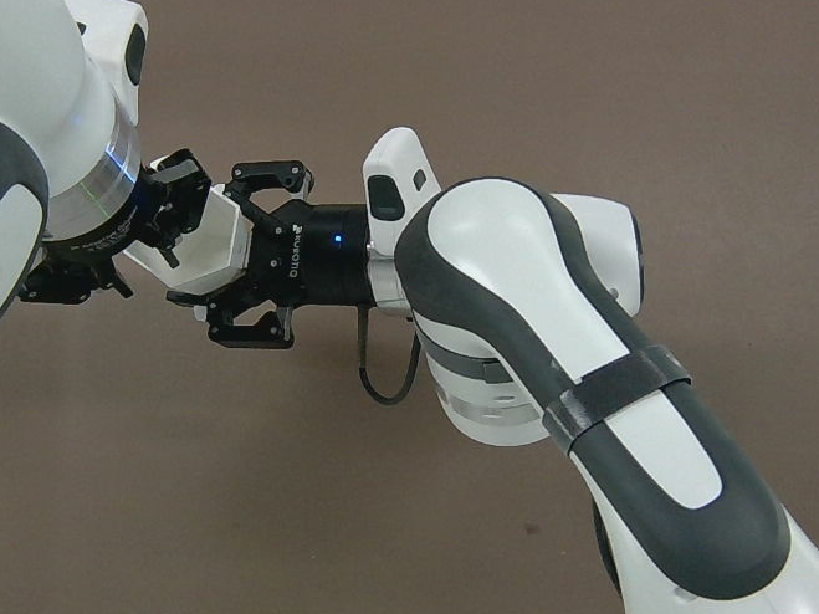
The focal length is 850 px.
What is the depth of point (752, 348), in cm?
85.0
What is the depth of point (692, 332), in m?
0.85
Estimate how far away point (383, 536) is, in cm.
84.0
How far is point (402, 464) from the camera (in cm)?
84.3
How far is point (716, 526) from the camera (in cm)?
35.3
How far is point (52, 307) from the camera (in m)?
0.85
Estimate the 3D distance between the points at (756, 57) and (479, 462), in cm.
50.9
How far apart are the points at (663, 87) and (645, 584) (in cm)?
65.2
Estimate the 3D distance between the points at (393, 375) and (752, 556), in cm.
53.5
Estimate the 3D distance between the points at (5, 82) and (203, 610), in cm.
63.7
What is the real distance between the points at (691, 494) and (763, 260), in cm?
57.4
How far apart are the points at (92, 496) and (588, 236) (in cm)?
56.1
